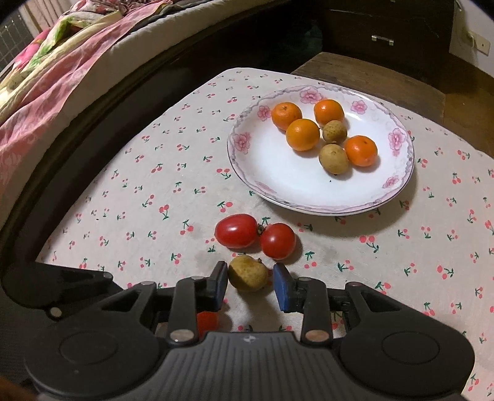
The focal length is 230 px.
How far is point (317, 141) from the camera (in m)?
0.219
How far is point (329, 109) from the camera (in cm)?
22.2
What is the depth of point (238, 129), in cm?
23.5
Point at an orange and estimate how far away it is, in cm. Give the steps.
Location: (302, 133)
Endpoints: (285, 134), (320, 134)
Size in pixels = 320 − 285 = 35 px
Actual size ≈ 3.5 cm
Distance from the camera = focal length × actual size ÷ size in pixels = 230 × 3.5 ÷ 35 = 23.0 cm
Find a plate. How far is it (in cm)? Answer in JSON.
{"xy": [290, 179], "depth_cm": 21.8}
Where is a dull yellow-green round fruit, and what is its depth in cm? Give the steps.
Location: (333, 159)
Endpoints: (327, 144), (339, 174)
Size in pixels = √((339 − 327)² + (174 − 144)²) = 32 px
Actual size ≈ 2.9 cm
Distance from the camera = focal length × actual size ÷ size in pixels = 230 × 2.9 ÷ 32 = 20.8 cm
